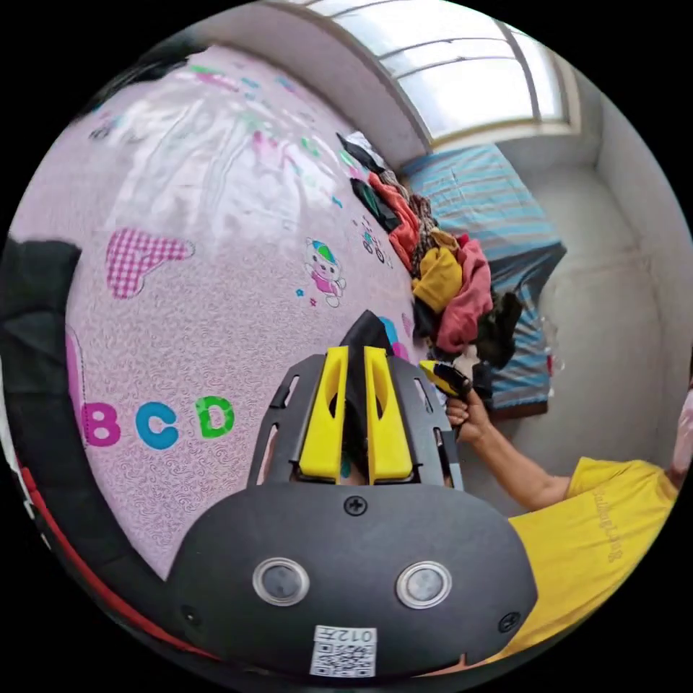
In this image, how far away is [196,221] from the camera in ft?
0.625

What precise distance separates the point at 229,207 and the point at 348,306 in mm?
309

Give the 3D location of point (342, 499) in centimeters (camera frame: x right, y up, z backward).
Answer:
(-0.2, -4.1, -4.8)

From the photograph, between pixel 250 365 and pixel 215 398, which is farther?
pixel 250 365

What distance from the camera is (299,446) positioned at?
68mm

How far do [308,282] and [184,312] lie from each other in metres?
0.228

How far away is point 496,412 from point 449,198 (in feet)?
5.697

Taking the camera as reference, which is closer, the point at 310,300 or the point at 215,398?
the point at 215,398

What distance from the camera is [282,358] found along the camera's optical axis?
28.2cm

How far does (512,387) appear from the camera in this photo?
116.8 cm

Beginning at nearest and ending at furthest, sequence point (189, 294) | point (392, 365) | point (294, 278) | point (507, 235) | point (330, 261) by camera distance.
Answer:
point (392, 365) → point (189, 294) → point (294, 278) → point (330, 261) → point (507, 235)

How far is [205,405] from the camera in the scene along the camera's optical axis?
176 millimetres

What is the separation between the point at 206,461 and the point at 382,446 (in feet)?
0.650

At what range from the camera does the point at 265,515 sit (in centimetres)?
4.3

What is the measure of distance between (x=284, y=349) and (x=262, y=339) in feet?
0.124

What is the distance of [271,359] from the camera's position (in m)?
0.267

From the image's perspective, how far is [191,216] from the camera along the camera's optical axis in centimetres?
18.4

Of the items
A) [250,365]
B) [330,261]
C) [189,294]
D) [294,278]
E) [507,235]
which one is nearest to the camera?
[189,294]

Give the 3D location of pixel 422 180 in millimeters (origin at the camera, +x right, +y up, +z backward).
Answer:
(682, 1590, -1400)

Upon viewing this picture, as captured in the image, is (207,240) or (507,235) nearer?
(207,240)

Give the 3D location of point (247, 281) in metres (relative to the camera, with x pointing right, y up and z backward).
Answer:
(-0.141, 0.098, -0.251)

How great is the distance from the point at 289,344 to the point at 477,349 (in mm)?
1174

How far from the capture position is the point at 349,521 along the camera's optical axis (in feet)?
0.141
